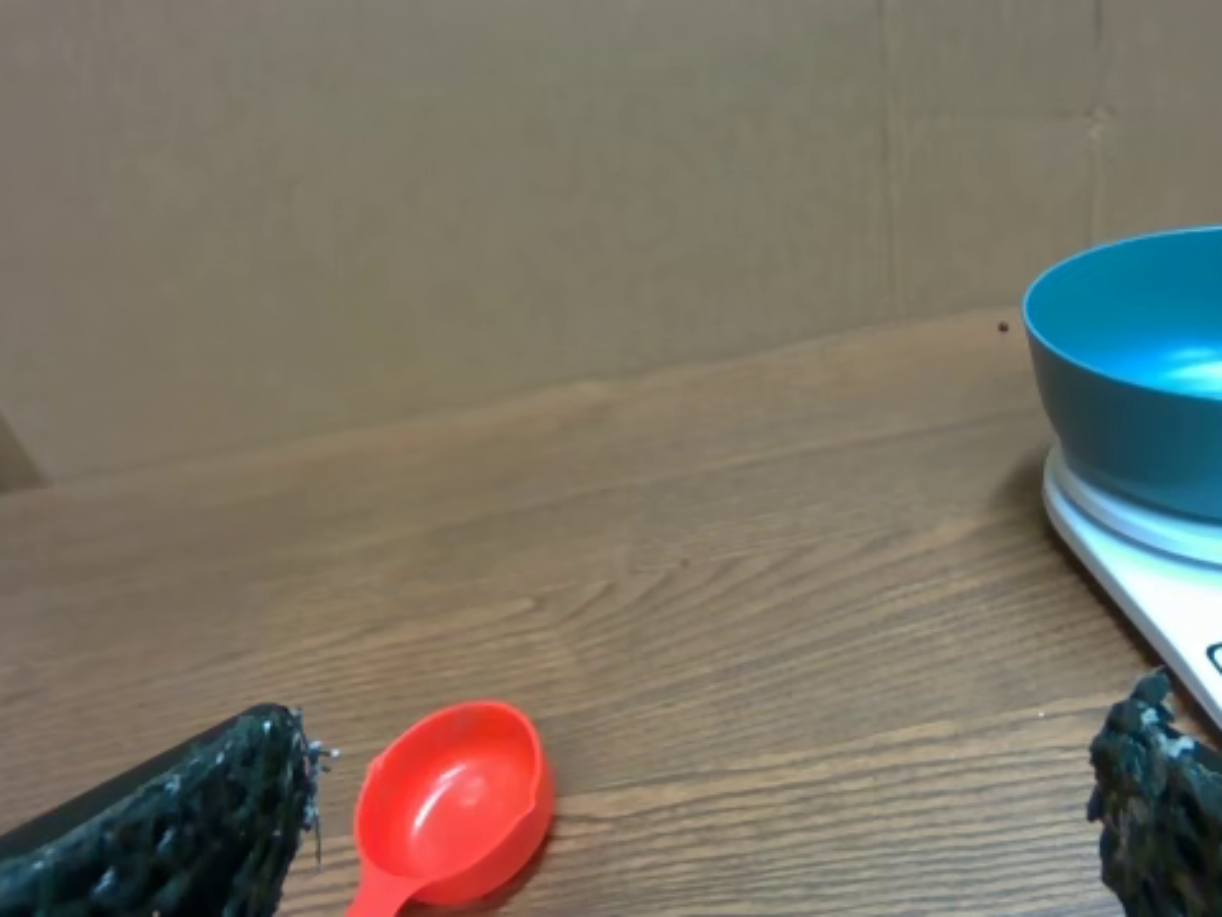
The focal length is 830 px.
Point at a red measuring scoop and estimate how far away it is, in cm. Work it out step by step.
Pixel: (451, 813)
Endpoints: (357, 808), (551, 808)
Span in pixels = 551 - 357 = 194 px
Actual span ≈ 6.4 cm
Distance = focal length * actual span / span in pixels = 830 * 6.4 / 194 = 27.4 cm
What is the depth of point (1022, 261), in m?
0.599
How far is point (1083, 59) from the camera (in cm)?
54.0
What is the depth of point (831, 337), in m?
0.606
